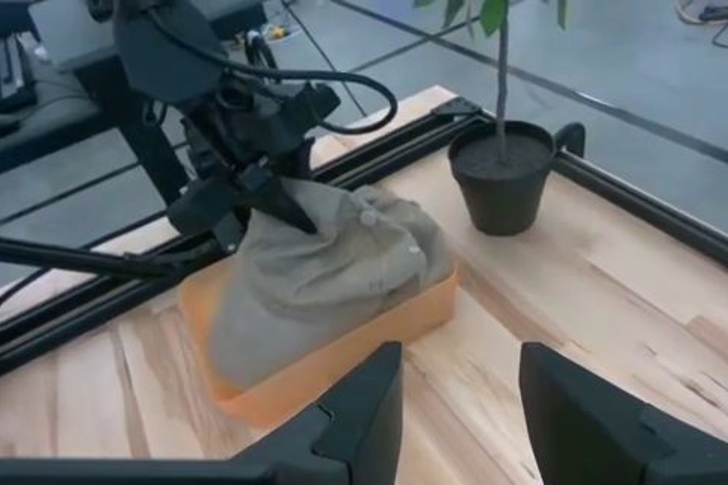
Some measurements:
to get centred horizontally in the frame, the potted plant needs to go left.
To come in line with the gripper, the orange block located at (382, 328) has to travel across the image to the right.
Horizontal move in the image needed to bring the tan hat to the potted plant: right.
